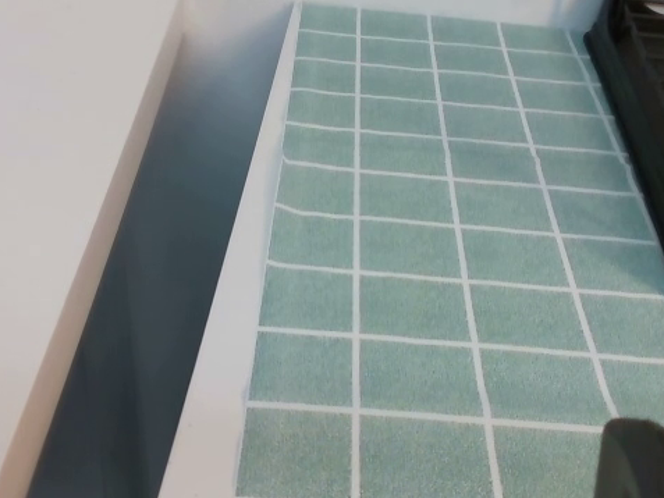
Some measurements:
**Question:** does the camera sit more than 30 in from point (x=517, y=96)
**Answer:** nope

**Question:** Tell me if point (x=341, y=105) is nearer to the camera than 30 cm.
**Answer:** nope

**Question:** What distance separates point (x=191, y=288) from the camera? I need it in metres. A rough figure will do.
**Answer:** 0.78 m

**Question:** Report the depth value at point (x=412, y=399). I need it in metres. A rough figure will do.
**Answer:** 0.34 m

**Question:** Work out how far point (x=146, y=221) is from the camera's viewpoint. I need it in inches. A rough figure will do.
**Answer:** 29 in

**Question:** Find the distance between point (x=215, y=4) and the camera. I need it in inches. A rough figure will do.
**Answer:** 25 in

